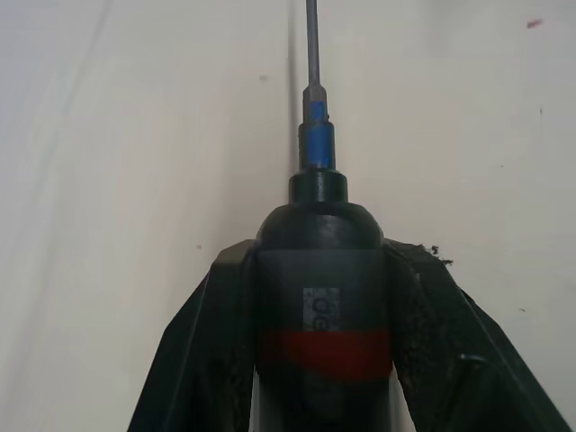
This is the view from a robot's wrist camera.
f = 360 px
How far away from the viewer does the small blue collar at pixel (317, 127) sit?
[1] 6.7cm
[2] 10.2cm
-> [2] 10.2cm
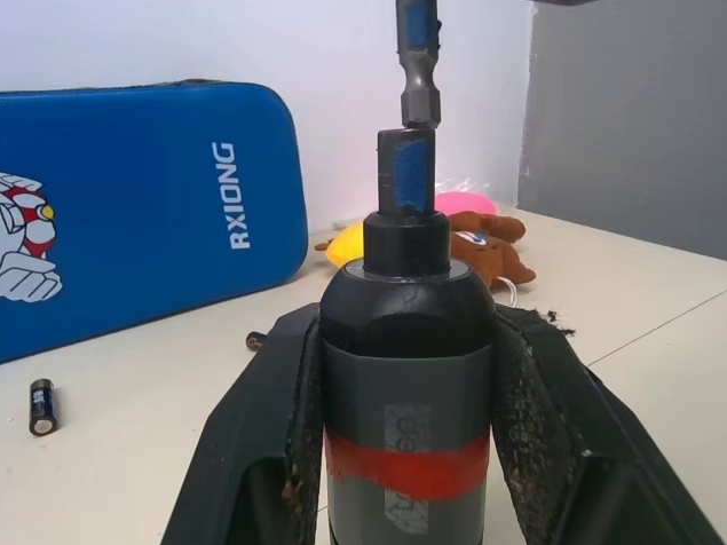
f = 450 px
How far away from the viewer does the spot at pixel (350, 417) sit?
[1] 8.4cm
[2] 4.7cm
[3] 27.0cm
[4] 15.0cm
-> [1] 8.4cm
